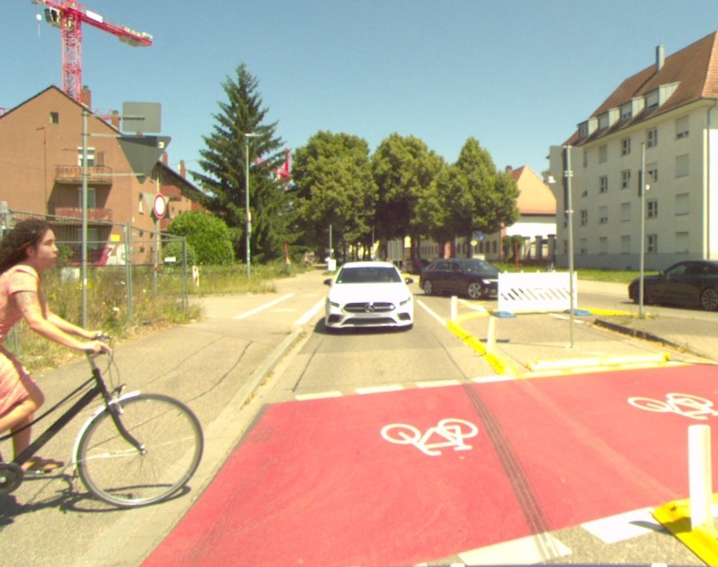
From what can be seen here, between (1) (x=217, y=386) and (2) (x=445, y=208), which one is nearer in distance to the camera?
(1) (x=217, y=386)

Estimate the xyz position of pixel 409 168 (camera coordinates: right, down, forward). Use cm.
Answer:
(701, -1467, 7565)

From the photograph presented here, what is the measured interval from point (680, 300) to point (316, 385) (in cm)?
1241

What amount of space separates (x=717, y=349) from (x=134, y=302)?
33.7ft

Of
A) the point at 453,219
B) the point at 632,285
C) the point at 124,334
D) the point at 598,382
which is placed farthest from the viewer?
the point at 453,219

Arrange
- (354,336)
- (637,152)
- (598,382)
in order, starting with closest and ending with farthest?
(598,382) → (354,336) → (637,152)

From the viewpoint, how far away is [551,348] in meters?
10.1

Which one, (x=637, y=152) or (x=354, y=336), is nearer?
(x=354, y=336)

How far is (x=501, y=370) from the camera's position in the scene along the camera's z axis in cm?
812

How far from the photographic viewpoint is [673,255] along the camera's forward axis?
40.1m

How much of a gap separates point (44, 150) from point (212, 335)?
37.1 meters

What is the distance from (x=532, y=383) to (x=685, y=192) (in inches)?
1501

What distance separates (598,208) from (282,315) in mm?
41829

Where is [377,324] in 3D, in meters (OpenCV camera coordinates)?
(0.45, 0.79, 11.73)

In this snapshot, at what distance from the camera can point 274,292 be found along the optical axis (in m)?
27.3

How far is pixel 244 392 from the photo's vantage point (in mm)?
7473

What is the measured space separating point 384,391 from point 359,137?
7518cm

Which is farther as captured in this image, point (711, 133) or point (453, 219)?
point (453, 219)

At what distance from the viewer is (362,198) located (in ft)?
218

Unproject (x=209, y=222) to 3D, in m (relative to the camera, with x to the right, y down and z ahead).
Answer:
(-11.12, -4.80, 48.97)

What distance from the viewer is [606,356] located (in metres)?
9.10

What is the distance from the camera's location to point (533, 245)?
223 ft

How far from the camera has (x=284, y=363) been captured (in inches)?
374
